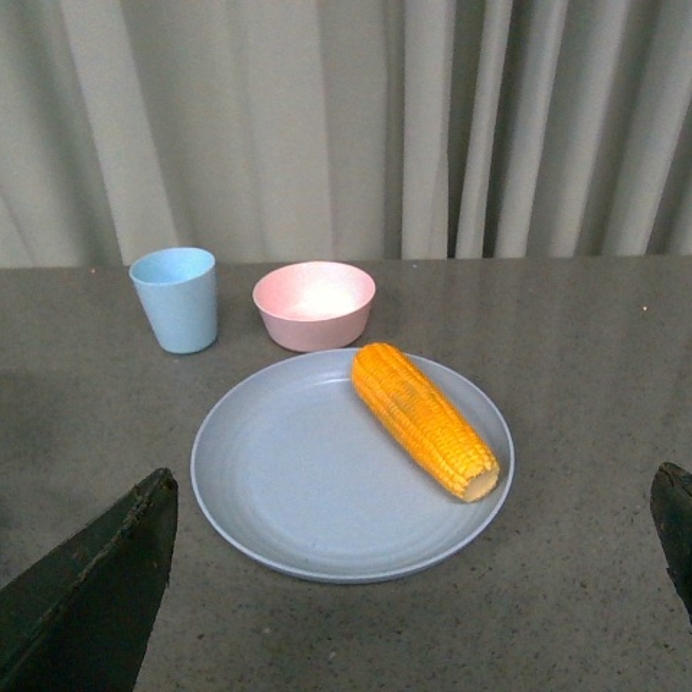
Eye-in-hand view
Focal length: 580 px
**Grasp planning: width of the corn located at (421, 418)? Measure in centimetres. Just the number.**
4.7

